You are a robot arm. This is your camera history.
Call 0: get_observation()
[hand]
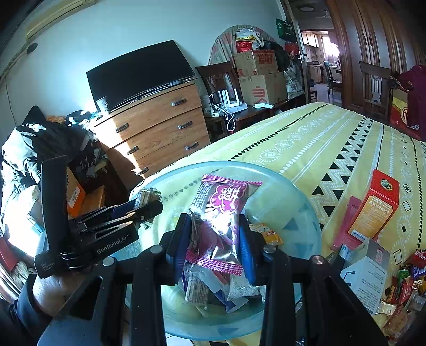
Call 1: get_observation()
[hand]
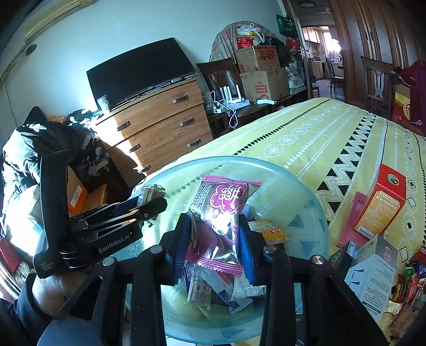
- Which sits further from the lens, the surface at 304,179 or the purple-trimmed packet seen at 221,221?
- The surface at 304,179 is the more distant one.
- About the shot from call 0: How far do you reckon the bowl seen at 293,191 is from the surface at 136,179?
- I'd say 1.107 m.
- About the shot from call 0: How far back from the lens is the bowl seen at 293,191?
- About 0.266 m from the camera.
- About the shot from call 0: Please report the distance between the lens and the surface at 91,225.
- 0.159 m.
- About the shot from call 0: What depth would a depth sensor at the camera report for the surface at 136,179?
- About 1.118 m.
